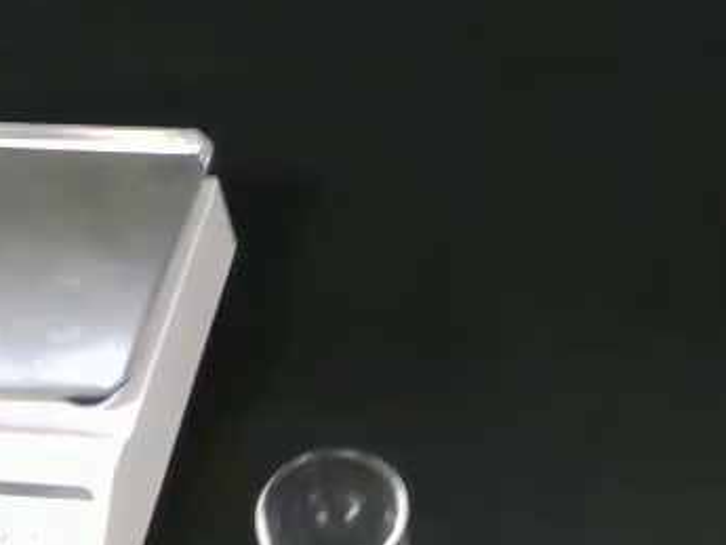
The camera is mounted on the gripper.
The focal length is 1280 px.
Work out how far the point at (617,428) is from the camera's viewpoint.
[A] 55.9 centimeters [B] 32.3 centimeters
[A]
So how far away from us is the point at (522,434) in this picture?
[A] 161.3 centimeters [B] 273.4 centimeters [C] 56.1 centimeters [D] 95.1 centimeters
[C]
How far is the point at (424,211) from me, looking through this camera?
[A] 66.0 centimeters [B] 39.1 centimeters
[A]
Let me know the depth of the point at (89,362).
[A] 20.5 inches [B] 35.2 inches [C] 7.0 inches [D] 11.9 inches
[A]
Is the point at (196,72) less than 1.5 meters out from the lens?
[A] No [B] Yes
[B]
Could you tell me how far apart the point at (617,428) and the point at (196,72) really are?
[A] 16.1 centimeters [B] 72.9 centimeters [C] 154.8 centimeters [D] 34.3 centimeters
[D]
